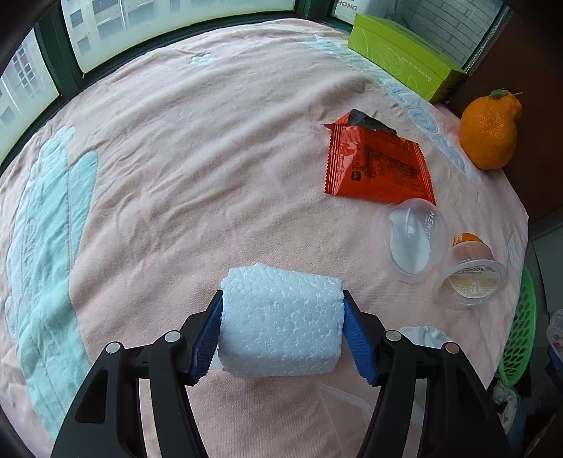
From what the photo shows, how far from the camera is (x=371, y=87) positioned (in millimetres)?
230

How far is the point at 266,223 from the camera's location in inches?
5.78

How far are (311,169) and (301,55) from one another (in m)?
0.237

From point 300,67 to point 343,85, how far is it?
2.67 inches

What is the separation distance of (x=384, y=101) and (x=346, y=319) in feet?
0.909

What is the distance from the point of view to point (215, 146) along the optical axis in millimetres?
162

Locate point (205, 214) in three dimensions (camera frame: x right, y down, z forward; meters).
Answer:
(-0.052, -0.018, 0.143)

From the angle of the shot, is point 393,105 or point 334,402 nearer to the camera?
point 334,402

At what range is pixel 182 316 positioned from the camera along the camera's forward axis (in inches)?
4.78

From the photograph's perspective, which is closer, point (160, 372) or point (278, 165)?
point (160, 372)

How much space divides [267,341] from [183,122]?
0.640 ft

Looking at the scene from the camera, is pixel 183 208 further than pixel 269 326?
Yes

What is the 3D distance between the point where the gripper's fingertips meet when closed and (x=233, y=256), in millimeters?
39

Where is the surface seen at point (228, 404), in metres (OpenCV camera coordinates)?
(-0.034, 0.105, 0.106)

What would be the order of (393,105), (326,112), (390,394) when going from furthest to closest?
1. (393,105)
2. (326,112)
3. (390,394)

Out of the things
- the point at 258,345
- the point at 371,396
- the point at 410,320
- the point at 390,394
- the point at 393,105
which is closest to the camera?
the point at 390,394

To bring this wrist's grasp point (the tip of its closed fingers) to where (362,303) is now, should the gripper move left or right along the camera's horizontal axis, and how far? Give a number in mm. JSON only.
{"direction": "right", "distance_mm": 57}

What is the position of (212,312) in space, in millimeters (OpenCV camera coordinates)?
(-31, 33, 91)

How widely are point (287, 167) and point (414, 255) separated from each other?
0.121 meters

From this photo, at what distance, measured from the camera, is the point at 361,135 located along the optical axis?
0.498 feet

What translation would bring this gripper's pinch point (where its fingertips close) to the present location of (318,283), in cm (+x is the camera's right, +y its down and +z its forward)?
(2.0, -1.1, -1.8)

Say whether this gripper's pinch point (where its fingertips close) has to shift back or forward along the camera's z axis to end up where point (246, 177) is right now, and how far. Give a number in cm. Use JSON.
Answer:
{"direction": "forward", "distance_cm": 2.6}

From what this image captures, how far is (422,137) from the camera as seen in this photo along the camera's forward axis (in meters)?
0.209

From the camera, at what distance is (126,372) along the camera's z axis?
54 millimetres

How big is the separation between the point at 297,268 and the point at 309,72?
25.6 centimetres

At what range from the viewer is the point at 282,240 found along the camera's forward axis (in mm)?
145

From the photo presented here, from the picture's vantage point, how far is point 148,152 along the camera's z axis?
155 millimetres
